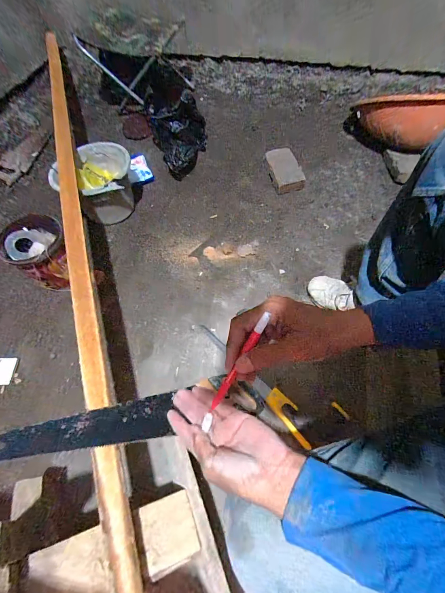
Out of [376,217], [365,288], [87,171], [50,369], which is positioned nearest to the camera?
[365,288]

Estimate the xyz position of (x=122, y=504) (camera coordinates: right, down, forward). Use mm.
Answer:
(-148, 308, 417)

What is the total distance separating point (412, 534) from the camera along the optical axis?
234 millimetres

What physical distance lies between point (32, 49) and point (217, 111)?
799 millimetres

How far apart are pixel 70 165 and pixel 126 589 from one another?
2.910 ft

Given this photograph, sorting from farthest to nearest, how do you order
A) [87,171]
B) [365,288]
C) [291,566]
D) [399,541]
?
[87,171] > [365,288] > [291,566] > [399,541]

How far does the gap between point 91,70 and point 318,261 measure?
123.6 cm

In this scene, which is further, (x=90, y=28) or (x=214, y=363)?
(x=90, y=28)

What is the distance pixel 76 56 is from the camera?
1.167m

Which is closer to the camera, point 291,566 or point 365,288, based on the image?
point 291,566

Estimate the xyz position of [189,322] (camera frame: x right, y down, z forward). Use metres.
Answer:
(-0.091, 0.073, 0.775)

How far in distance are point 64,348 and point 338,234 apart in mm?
868

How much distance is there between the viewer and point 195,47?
113.0cm

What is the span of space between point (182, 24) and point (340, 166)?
74.2 centimetres

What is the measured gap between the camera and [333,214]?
952 millimetres

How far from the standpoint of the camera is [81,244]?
2.125 ft

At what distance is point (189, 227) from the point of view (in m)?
0.942

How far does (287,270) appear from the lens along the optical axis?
33.45 inches

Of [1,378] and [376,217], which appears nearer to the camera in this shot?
[1,378]

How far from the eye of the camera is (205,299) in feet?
2.645

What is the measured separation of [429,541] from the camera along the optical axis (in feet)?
0.754

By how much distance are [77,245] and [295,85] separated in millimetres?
1165

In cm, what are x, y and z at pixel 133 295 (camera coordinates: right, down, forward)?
(-25.6, -0.4, 81.1)
